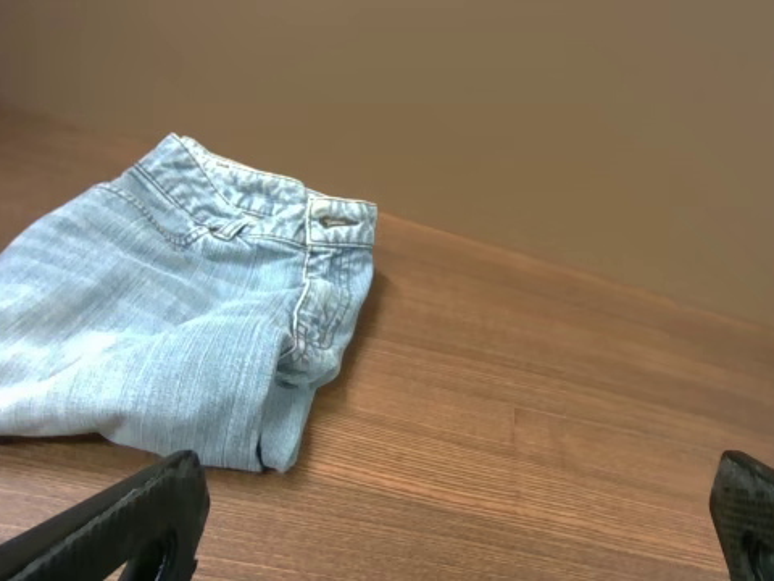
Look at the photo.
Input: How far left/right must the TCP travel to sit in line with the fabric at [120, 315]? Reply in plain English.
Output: The side offset from the fingertips to the fabric at [120, 315] works out to 8.2 inches left.
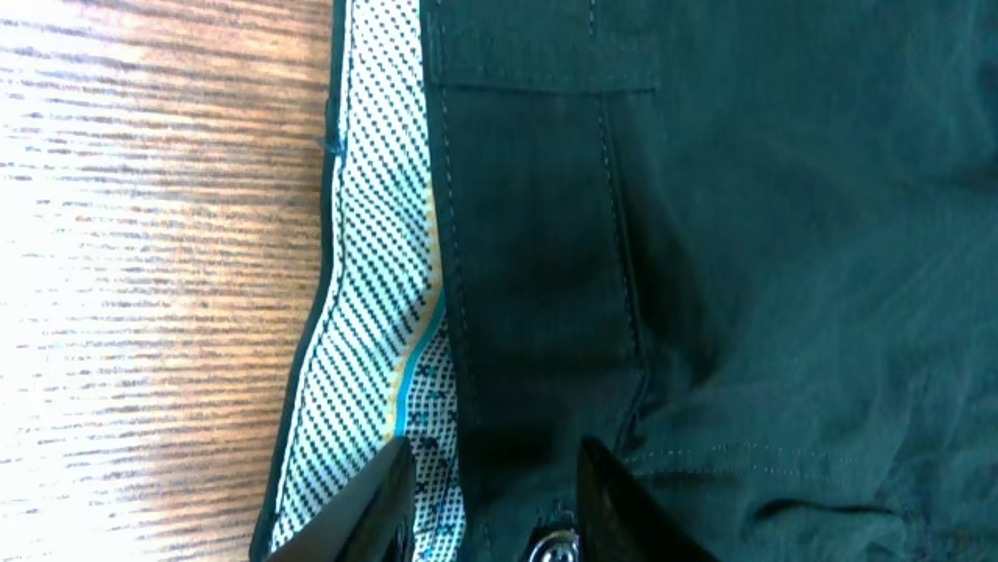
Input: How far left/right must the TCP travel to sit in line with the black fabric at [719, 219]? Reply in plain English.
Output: The side offset from the fingertips to the black fabric at [719, 219] works out to 2.3 inches right.
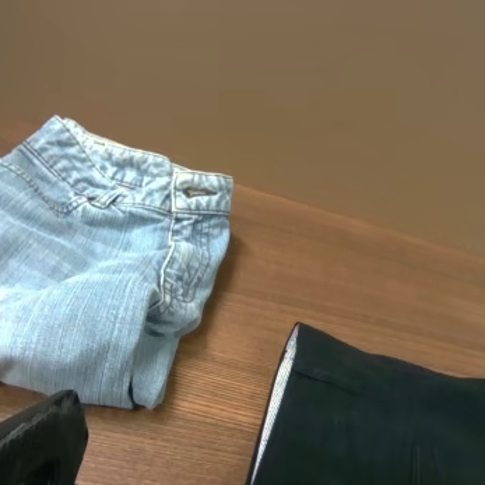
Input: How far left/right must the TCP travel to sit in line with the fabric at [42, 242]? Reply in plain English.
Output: The side offset from the fingertips to the fabric at [42, 242] works out to 8.0 inches left.
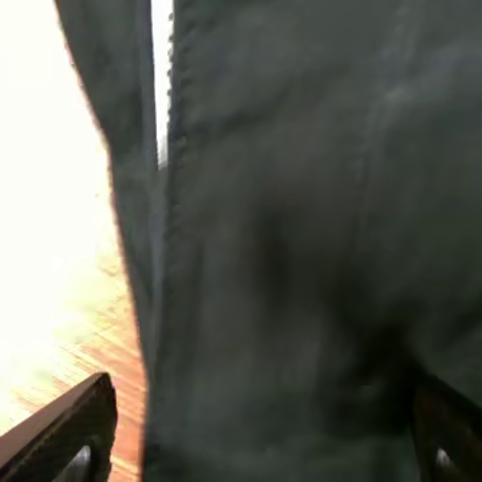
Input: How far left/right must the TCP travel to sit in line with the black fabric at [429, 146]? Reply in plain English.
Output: The side offset from the fingertips to the black fabric at [429, 146] works out to 1.6 inches right.
